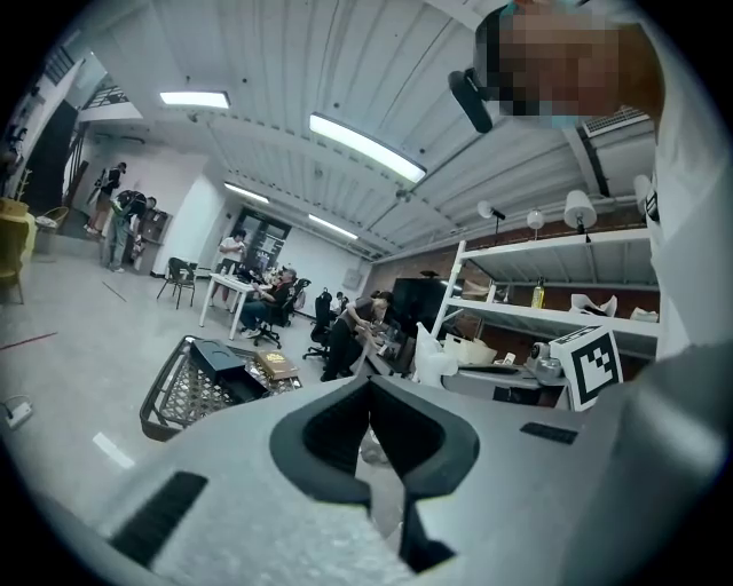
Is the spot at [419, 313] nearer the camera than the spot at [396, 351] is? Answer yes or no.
Yes.
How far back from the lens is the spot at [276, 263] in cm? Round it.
464 cm.
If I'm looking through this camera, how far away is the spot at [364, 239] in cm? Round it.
447 cm.
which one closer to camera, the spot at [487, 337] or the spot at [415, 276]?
The spot at [487, 337].
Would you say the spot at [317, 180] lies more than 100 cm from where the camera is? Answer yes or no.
Yes.
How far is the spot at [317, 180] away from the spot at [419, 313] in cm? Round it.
289 cm.
